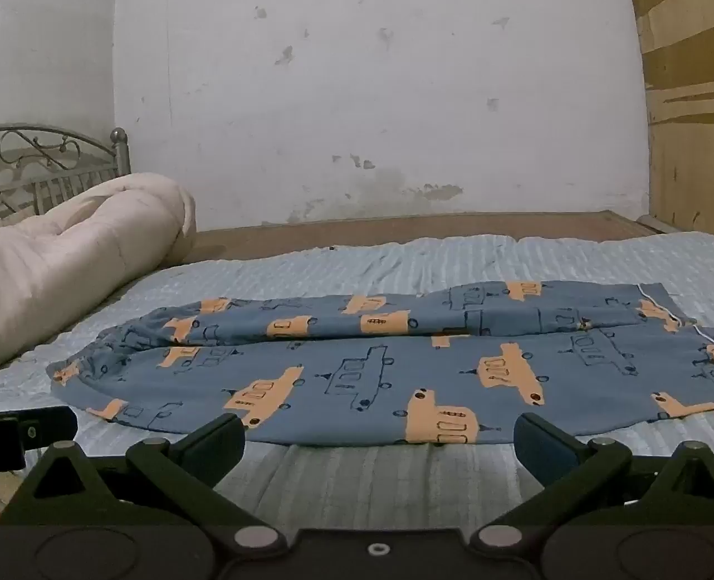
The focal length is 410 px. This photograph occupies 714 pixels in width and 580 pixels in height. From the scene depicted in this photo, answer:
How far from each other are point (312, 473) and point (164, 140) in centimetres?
186.9

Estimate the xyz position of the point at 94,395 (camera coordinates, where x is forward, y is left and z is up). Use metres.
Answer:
(0.273, 0.207, -0.079)

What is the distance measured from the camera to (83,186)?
4.907 ft

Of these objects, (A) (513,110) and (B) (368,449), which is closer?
(B) (368,449)

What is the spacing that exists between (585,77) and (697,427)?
144.8 cm

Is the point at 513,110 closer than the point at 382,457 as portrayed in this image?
No

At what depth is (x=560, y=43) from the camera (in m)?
1.162

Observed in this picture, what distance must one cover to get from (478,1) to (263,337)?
144.9cm

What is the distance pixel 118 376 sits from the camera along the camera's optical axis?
1.097ft

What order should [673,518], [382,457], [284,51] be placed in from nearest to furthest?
[673,518] < [382,457] < [284,51]

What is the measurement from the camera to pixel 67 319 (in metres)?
0.553

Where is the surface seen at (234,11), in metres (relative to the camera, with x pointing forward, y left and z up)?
(1.404, 0.524, 1.162)

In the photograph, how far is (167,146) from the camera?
166.7 centimetres

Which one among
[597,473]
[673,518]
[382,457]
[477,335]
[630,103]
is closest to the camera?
[673,518]

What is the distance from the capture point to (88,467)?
65 millimetres

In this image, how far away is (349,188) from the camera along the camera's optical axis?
5.038 ft

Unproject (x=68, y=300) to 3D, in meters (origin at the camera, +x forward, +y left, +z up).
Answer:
(0.551, 0.461, -0.009)

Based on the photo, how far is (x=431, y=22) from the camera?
126.0 centimetres

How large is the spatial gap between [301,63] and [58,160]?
1.077 m

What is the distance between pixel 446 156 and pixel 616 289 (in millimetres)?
1102

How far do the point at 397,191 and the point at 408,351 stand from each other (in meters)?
1.246

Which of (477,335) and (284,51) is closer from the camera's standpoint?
(477,335)

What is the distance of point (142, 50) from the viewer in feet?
5.060
